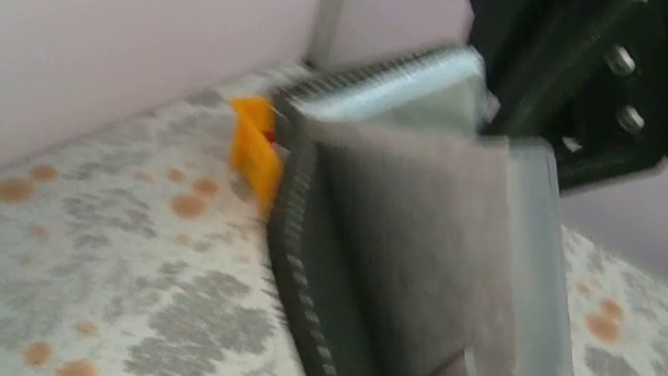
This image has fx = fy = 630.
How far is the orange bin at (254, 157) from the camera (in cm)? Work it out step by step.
Real size ≈ 12.1 cm
Edges: (256, 96), (256, 196)
Size in the image = 196 - 96 = 100 px
Depth = focal length × real size / size in the image = 630 × 12.1 / 100 = 76.2 cm
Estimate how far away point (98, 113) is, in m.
0.742
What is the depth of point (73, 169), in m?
0.696
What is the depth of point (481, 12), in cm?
21.6
